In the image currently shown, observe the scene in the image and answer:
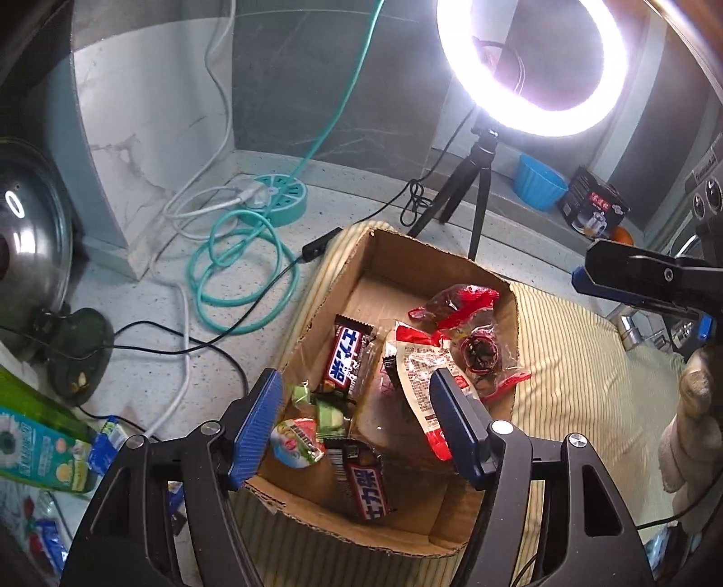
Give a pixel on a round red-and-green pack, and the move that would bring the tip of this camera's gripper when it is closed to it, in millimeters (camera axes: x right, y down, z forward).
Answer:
[296,440], offset (-44, 70, 54)

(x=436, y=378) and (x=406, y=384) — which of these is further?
(x=406, y=384)

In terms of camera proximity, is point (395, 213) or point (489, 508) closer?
point (489, 508)

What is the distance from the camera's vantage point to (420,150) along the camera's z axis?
393 millimetres

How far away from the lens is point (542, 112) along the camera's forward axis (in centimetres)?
21.8

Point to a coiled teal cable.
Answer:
[240,276]

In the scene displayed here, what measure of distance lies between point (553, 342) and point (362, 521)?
0.319 metres

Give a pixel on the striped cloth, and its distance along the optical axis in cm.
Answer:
[574,361], 29.1 cm

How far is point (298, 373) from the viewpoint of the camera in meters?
0.204

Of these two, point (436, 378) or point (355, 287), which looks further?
point (355, 287)

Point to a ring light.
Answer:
(533, 68)

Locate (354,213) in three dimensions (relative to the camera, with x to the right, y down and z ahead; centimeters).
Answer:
(-0.3, -14.2, 43.9)

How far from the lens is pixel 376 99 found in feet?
1.117

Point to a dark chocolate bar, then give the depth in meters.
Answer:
[366,483], 0.157 meters

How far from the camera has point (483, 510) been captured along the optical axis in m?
0.046

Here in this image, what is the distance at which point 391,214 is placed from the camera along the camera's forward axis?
1.475 ft

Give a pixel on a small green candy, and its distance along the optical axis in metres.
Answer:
[330, 413], 0.207 metres

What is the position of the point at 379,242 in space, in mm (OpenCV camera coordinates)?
(24, -60, 283)

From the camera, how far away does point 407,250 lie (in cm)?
27.9

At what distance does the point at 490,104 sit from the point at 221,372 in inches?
16.21

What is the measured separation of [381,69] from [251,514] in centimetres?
54.0

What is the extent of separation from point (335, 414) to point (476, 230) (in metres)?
0.316

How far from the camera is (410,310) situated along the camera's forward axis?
29.0 cm
